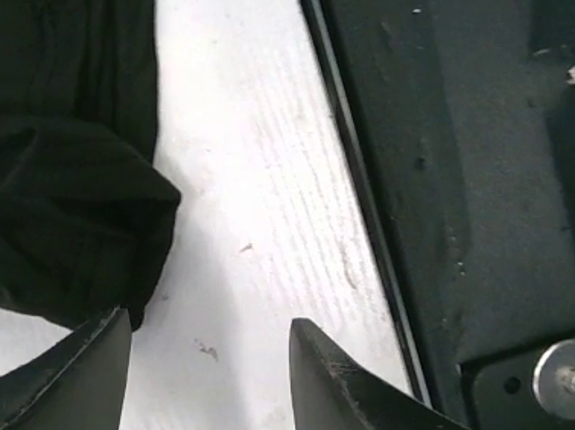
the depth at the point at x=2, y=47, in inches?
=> Around 7.6 in.
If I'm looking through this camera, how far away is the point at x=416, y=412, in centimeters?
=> Around 8.7 cm.
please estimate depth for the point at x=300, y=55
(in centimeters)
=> Around 21.1 cm.
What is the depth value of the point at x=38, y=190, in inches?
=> Around 6.1 in.
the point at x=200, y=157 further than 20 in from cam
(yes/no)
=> No.
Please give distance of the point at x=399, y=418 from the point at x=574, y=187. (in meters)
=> Around 0.168 m.
